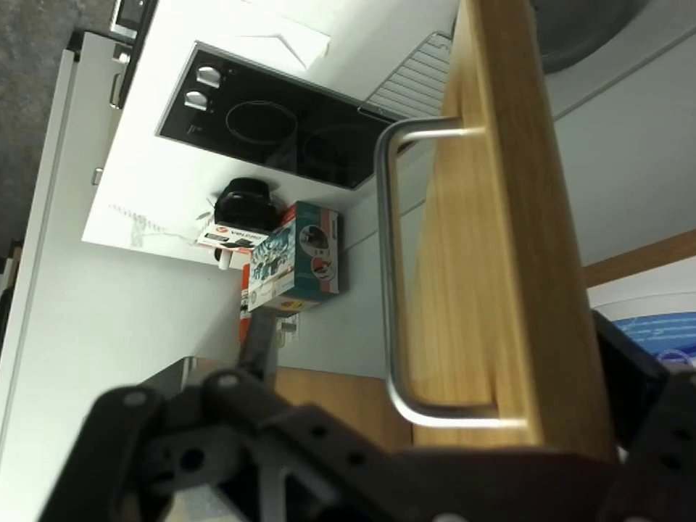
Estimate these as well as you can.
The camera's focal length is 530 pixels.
The estimated depth of the surface at (203, 104) from the camera is 103 cm.
The camera is separated from the surface at (235, 51) by 90 cm.
The range from the camera to the surface at (571, 355) is 13 cm.
Along the optical axis, the surface at (124, 327) is offset behind the surface at (142, 189) by 31 cm.
